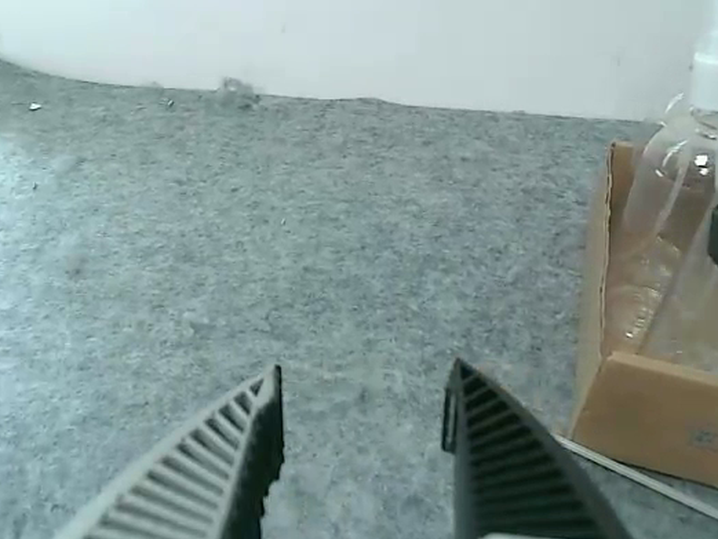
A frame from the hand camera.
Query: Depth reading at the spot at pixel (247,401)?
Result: About 11.6 cm
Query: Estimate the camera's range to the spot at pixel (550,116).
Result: About 52.5 cm
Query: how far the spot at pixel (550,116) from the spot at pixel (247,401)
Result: About 47.3 cm
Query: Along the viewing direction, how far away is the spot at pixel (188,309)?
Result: About 35.5 cm
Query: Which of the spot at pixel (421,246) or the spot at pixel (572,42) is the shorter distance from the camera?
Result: The spot at pixel (421,246)
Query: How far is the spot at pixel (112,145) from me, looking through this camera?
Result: About 49.5 cm
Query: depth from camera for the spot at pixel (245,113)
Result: About 53.5 cm
